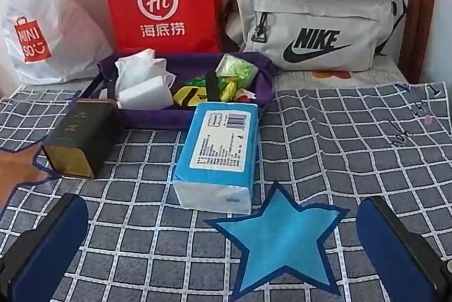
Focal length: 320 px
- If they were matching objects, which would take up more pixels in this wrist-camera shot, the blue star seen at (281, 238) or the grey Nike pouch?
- The blue star.
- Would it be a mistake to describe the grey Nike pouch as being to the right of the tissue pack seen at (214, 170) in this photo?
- No.
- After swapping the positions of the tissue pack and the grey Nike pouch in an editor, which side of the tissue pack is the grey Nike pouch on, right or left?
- Left.
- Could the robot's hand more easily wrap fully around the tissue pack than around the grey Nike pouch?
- Yes.
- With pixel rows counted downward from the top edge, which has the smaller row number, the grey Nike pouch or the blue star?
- The grey Nike pouch.
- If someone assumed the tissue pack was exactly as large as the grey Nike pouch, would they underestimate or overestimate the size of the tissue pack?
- Overestimate.
